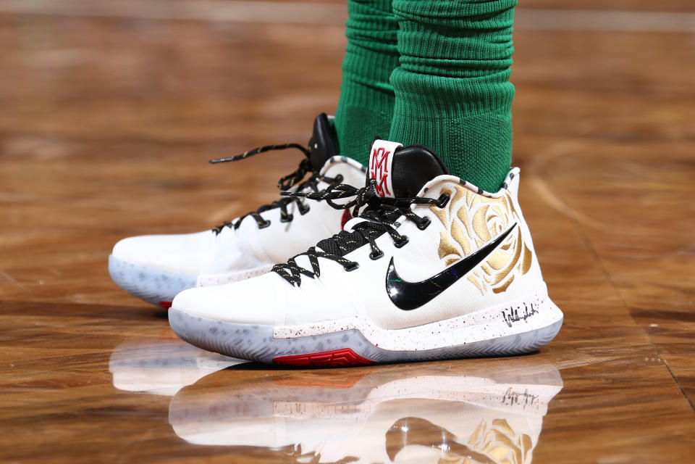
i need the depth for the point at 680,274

1.197 metres

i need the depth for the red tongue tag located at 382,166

0.948 metres

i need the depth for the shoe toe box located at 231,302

0.916 metres

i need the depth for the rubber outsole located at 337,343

0.925 metres

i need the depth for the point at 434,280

0.934 metres

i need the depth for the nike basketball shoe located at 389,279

0.932 metres

